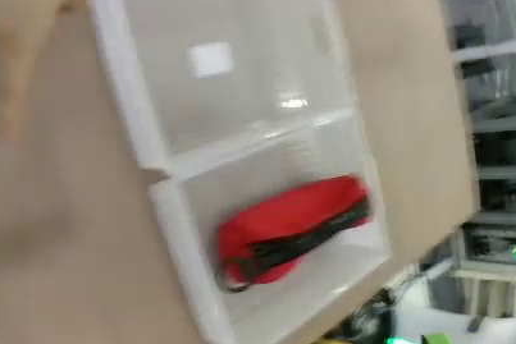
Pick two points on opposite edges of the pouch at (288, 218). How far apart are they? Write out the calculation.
Real size ≈ 7.8 cm
Edges: (278, 194), (304, 255)
Size in the image = √((304 − 278)² + (255 − 194)²) = 66 px
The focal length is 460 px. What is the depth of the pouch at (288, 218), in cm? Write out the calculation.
Distance from the camera = focal length × real size ÷ size in the image = 460 × 7.8 ÷ 66 = 54.4 cm
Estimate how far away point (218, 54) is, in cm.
55.7
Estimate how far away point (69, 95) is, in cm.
41.2
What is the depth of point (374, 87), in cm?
74.2
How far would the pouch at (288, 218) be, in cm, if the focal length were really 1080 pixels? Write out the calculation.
Distance from the camera = focal length × real size ÷ size in the image = 1080 × 7.8 ÷ 66 = 127.6 cm
